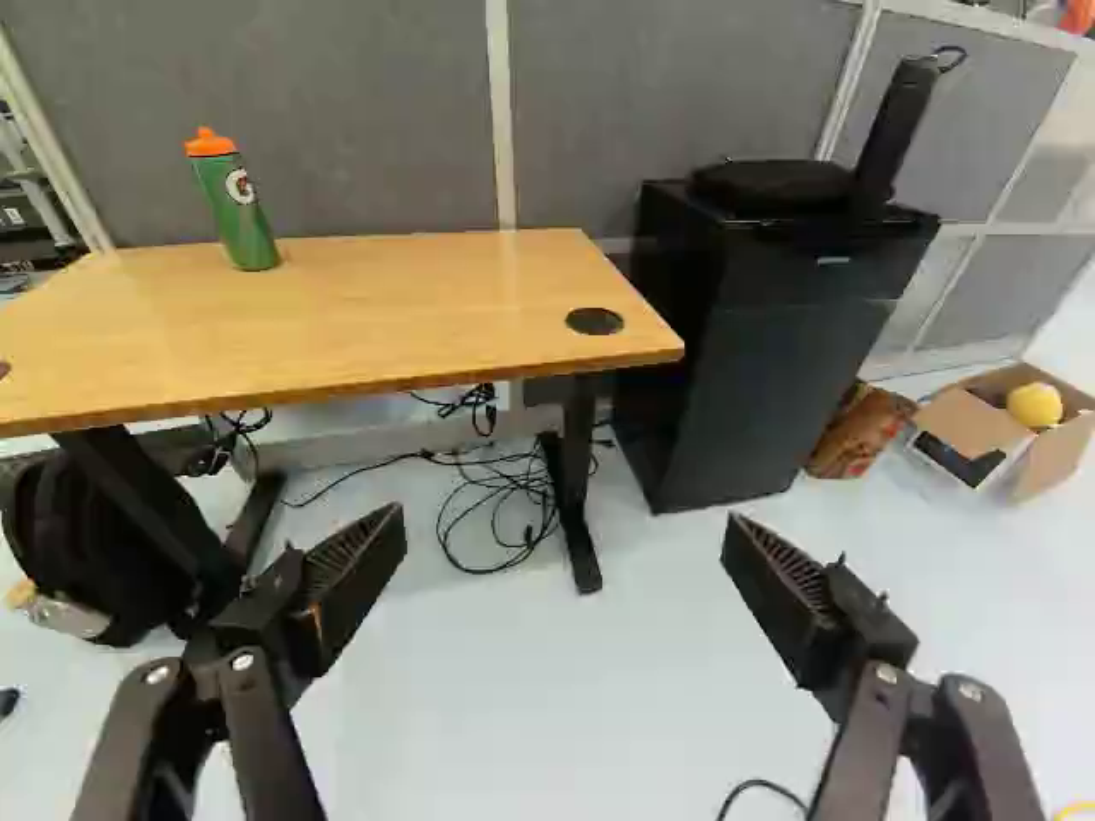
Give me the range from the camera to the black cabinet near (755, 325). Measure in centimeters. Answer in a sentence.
In this image, the depth of the black cabinet near (755, 325) is roughly 83.0 cm.
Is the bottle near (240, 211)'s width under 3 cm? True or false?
False.
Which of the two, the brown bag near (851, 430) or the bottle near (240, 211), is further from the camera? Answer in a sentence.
Between the brown bag near (851, 430) and the bottle near (240, 211), the more distant from the lens is the brown bag.
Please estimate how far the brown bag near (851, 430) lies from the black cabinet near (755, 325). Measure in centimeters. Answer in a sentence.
The segment joining the brown bag near (851, 430) and the black cabinet near (755, 325) has a length of 65.0 cm.
